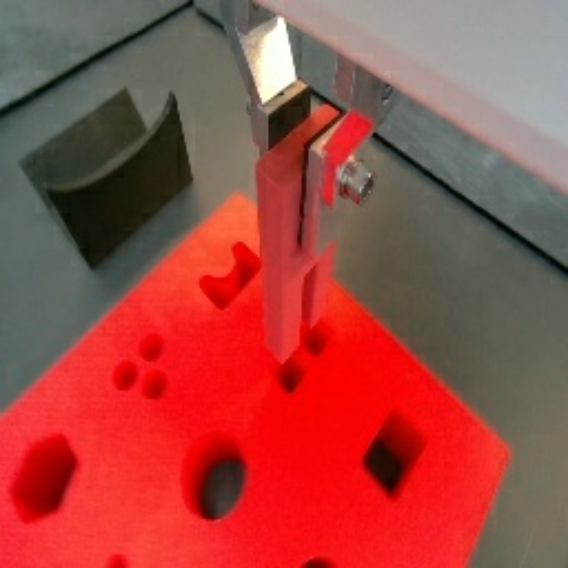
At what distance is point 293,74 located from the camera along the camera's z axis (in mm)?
125

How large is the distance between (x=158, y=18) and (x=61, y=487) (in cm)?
48.0

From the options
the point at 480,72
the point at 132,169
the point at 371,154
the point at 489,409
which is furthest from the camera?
the point at 371,154

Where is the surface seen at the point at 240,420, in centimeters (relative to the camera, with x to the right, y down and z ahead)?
(-2.2, 5.9, 20.5)

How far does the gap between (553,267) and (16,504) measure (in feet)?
1.385

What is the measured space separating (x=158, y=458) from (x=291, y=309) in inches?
4.03

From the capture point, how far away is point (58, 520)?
0.601ft

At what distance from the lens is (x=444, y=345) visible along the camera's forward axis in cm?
28.0

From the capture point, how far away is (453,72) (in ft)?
0.205

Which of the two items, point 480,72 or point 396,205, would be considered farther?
point 396,205

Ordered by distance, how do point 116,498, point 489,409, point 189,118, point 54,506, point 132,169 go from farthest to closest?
1. point 189,118
2. point 132,169
3. point 489,409
4. point 54,506
5. point 116,498

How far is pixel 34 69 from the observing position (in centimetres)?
43.4

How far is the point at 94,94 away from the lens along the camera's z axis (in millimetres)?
433

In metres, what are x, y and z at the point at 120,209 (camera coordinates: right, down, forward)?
(-0.141, -0.052, 0.312)

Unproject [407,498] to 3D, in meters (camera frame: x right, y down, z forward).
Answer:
(0.070, 0.086, 0.186)

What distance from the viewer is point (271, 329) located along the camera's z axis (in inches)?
7.12

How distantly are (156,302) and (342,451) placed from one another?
14.3 centimetres

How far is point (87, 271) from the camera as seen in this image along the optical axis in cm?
31.8

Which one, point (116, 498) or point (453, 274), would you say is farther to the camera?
point (453, 274)

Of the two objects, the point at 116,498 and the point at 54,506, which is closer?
the point at 116,498

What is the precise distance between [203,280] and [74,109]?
305 millimetres

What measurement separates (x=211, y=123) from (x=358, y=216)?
191mm

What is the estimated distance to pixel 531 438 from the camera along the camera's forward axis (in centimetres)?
24.8
